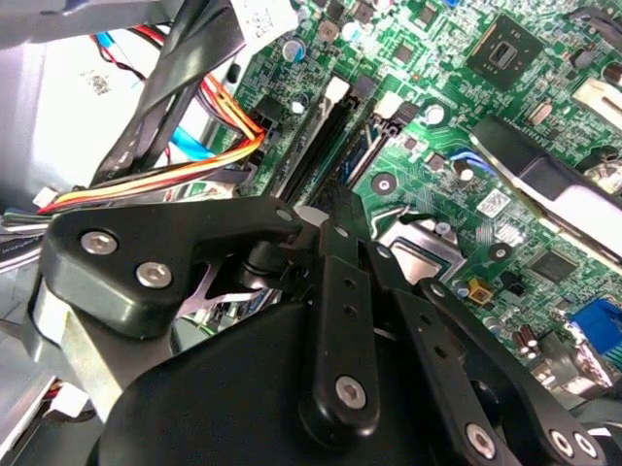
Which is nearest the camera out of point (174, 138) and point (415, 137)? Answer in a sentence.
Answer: Of point (415, 137) and point (174, 138), the one nearer the lens is point (174, 138).
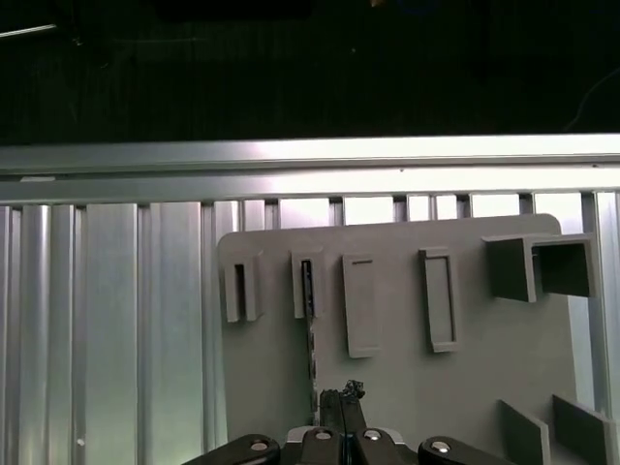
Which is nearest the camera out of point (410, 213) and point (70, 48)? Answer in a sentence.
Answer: Of point (70, 48) and point (410, 213), the one nearer the lens is point (410, 213).
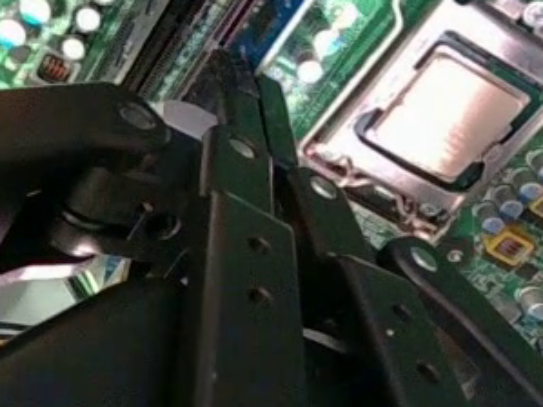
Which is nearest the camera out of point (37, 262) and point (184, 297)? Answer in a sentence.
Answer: Of point (184, 297) and point (37, 262), the one nearer the lens is point (184, 297).
